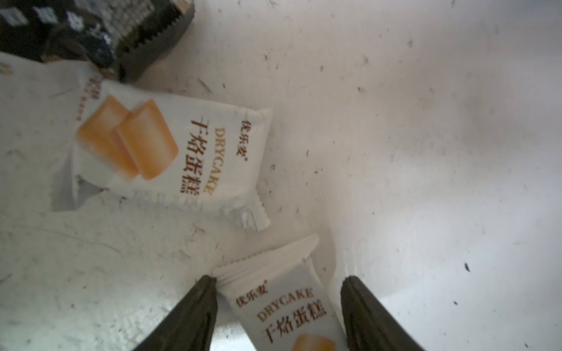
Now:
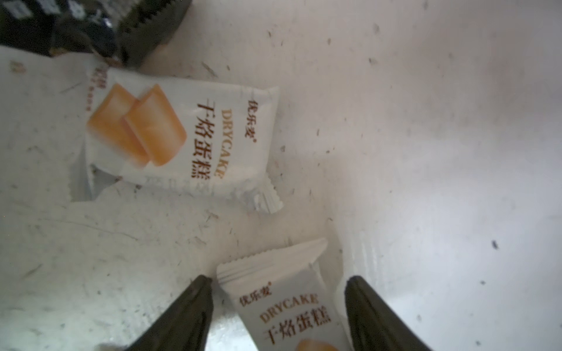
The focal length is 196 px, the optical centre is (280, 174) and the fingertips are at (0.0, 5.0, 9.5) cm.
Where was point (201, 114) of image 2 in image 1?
[195, 130]
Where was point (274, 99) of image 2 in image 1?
[267, 120]
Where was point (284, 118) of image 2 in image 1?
[276, 138]
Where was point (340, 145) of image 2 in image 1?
[328, 167]
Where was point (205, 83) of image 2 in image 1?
[201, 101]
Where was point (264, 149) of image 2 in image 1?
[254, 167]
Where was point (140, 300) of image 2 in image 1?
[117, 314]
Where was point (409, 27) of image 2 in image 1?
[396, 62]
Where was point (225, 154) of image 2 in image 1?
[216, 170]
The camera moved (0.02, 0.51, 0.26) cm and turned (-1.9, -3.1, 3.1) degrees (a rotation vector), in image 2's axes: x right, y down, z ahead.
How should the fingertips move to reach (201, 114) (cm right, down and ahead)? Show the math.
Same point in image 1: (195, 130)
Lens distortion: small
With the camera's turn undone = (195, 130) rotated by (1.9, 3.1, -3.1) degrees = (204, 128)
Disparity in y = 128 - 114 = 14 px
Pixels from centre = 128 - 174 = -46 px
Depth = (focal length * move down - pixels from centre * move ahead) / disparity = (196 * 0.51 - (-46) * 0.26) / 14 = (99.96 - (-11.96)) / 14 = 111.92 / 14 = 8.0 cm
Right of the camera ~ -3.2 cm
Down from the camera ~ -2.3 cm
From the fingertips = (right, down, depth) - fingertips = (-3.2, -2.3, 8.0) - (0.0, 5.0, 9.5) = (-3.2, -7.3, -1.5) cm
Between the fingers? no
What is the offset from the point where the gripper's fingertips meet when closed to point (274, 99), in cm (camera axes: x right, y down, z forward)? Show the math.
Same point in image 1: (267, 120)
Lens distortion: small, but non-square pixels can throw off triangulation
Depth by eye ~ 8.6 cm
Right of the camera ~ -0.2 cm
Down from the camera ~ -3.1 cm
From the fingertips = (right, down, depth) - fingertips = (-0.2, -3.1, 8.6) - (0.0, 5.0, 9.5) = (-0.2, -8.1, -0.9) cm
Between the fingers? no
